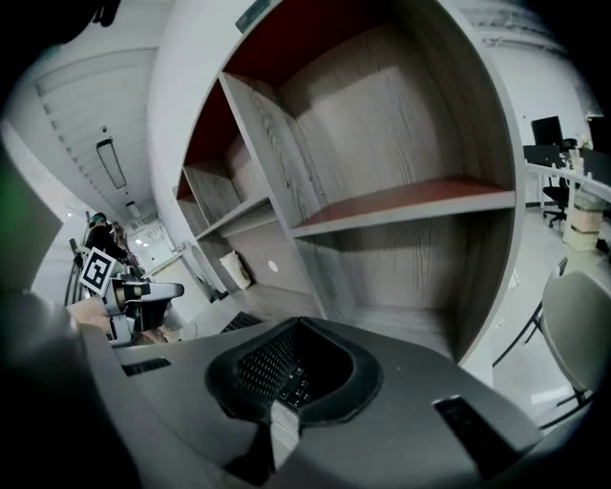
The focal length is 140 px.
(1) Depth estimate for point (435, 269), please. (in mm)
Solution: 222mm.
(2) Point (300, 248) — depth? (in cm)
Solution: 21.6cm.
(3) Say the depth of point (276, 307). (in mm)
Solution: 484mm.
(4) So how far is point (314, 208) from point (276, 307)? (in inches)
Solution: 15.4in.
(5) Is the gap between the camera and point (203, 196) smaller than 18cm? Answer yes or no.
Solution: No.
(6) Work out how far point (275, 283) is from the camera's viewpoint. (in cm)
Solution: 59.3cm.
